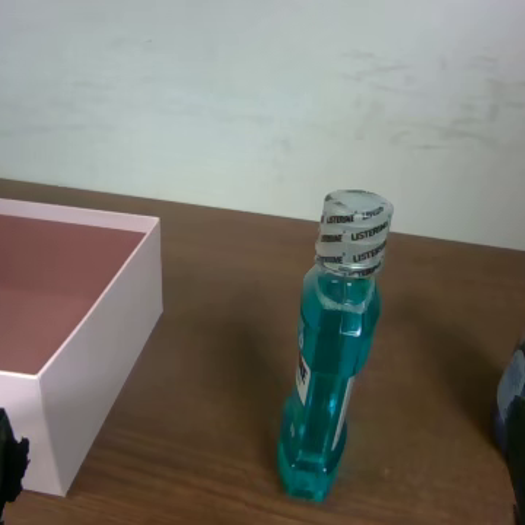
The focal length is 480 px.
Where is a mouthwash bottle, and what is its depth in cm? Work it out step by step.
Location: (340, 306)
Endpoints: (297, 339), (369, 350)
Apparent size = sqrt((369 - 297)**2 + (350 - 339)**2) = 73 px
Physical size ~ 3.4 cm
Distance = focal length * physical size / apparent size = 480 * 3.4 / 73 = 22.4 cm
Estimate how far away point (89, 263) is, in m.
0.397
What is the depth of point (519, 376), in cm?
29.9
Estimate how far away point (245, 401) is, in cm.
34.1
